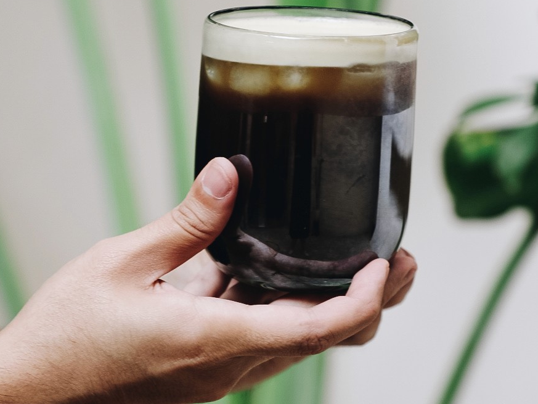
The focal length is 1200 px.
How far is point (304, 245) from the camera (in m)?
0.436
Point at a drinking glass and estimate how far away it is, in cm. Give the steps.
Location: (308, 139)
Endpoints: (305, 8), (310, 287)
Span in pixels = sqrt((310 - 305)**2 + (287 - 8)**2) = 279 px
True span ~ 10.0 cm
Depth = focal length * true span / span in pixels = 1200 * 10.0 / 279 = 43.0 cm
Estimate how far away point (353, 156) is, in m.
0.427
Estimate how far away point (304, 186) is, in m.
0.427
